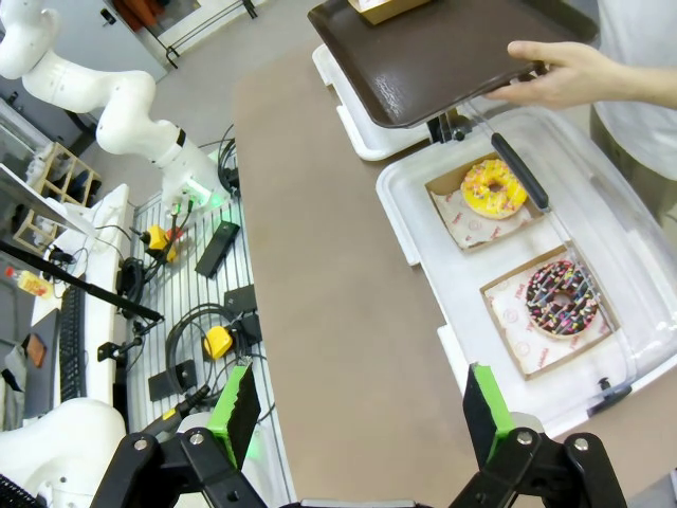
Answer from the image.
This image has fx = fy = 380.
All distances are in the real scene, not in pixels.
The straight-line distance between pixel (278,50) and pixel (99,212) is 1819 mm.
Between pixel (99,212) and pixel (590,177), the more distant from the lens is pixel (99,212).
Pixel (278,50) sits 2361 mm from the camera.
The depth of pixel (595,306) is 381 mm.
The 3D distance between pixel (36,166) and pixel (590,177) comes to 3190 mm.
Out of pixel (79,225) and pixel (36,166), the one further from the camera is pixel (36,166).
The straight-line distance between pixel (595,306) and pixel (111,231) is 1243 mm.
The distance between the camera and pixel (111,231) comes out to 1061 mm.
